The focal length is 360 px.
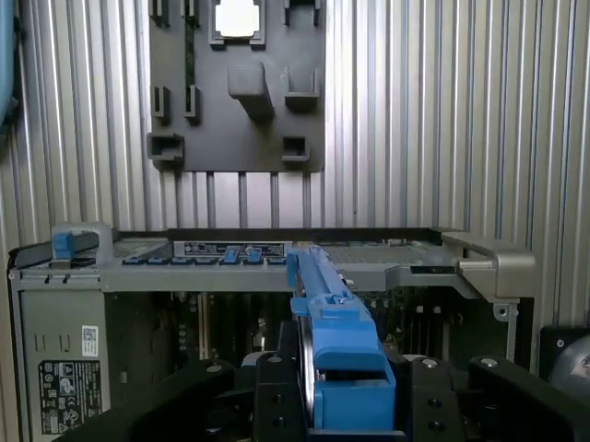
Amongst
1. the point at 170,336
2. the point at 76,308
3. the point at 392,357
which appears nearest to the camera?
the point at 392,357

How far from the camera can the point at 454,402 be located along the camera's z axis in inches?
3.19

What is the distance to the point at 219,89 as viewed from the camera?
0.427 m

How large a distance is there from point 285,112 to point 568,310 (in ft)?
1.449

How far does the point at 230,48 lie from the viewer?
0.422 meters

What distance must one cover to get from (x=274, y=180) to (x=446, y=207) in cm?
21.7

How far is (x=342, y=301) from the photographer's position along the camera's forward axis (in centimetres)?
12.1

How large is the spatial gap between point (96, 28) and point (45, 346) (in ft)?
1.192

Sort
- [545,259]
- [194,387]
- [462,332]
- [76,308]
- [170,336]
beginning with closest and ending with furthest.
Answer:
[194,387]
[76,308]
[462,332]
[170,336]
[545,259]

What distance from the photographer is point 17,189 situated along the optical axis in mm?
443

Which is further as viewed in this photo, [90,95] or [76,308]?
[90,95]

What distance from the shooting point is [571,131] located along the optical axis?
1.442 ft

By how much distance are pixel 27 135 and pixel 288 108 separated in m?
0.321

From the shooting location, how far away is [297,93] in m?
0.392

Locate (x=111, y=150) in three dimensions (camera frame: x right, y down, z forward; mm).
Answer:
(-228, -89, 440)

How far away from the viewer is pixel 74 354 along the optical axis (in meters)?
0.288

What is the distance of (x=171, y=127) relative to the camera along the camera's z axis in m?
0.430

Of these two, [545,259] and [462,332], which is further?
[545,259]

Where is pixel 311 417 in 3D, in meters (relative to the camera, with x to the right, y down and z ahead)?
(0.004, 0.050, 0.092)

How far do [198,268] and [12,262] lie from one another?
14.6 centimetres

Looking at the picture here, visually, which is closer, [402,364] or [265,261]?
[402,364]

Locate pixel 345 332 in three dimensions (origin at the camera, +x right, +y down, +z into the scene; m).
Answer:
(0.014, 0.031, 0.103)

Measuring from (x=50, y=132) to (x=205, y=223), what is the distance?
0.219 m
